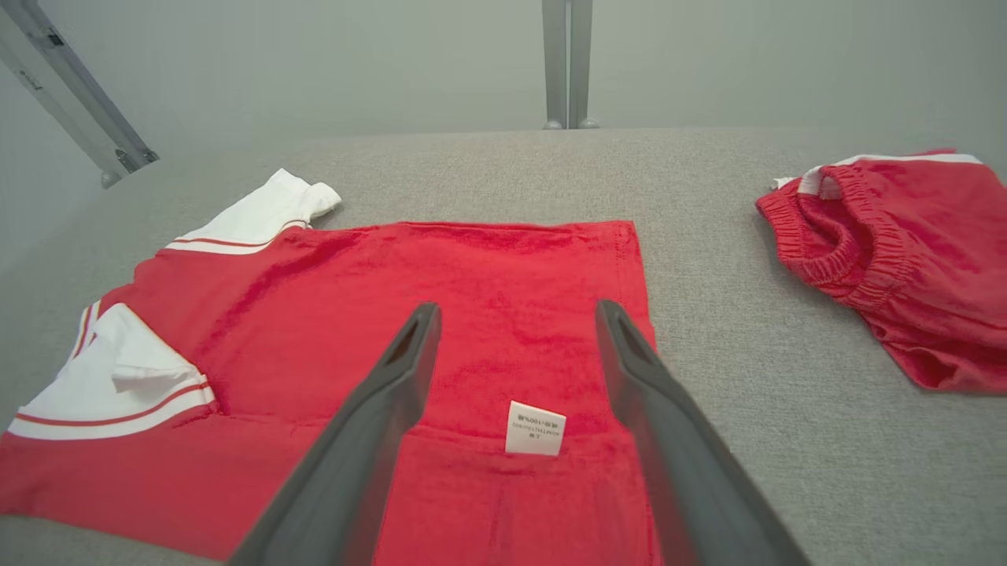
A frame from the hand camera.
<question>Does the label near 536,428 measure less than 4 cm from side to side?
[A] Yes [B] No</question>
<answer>A</answer>
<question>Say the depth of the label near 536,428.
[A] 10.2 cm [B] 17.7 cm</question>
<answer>B</answer>
